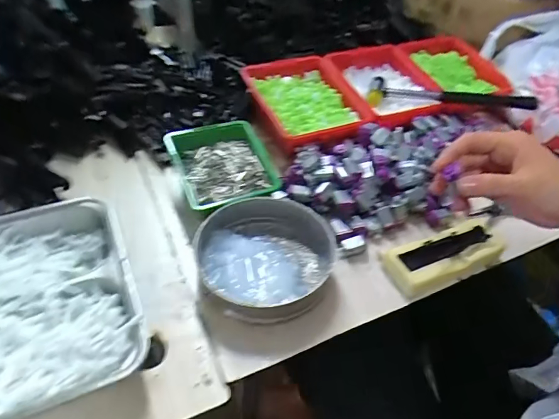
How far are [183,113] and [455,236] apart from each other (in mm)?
421

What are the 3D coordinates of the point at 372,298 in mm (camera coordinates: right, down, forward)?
(96, 93, 424)

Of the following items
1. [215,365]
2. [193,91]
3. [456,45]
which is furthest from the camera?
[456,45]

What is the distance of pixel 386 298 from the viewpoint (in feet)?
1.370

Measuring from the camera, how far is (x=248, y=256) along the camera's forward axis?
0.429 metres

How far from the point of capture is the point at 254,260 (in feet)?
1.395

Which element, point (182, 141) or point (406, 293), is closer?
point (406, 293)

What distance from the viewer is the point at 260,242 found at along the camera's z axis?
459 mm

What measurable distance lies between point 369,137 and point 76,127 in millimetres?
396

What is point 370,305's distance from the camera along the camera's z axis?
41.2 centimetres

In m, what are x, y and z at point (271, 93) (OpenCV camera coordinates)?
(-0.012, -0.175, 0.611)

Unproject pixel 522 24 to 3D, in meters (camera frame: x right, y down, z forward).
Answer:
(0.424, -0.323, 0.711)

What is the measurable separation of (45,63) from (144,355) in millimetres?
417

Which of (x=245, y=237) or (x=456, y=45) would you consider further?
(x=456, y=45)

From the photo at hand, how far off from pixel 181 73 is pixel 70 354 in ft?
1.681

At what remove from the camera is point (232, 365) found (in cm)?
36.2

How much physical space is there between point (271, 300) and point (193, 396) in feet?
0.360

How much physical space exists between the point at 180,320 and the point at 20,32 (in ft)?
1.455

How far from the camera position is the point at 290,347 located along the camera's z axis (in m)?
0.370

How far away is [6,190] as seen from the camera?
47.6 cm

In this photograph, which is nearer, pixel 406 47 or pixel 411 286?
pixel 411 286

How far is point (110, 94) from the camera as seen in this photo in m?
0.578

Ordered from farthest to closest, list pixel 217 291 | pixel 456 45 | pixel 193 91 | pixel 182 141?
pixel 456 45
pixel 193 91
pixel 182 141
pixel 217 291
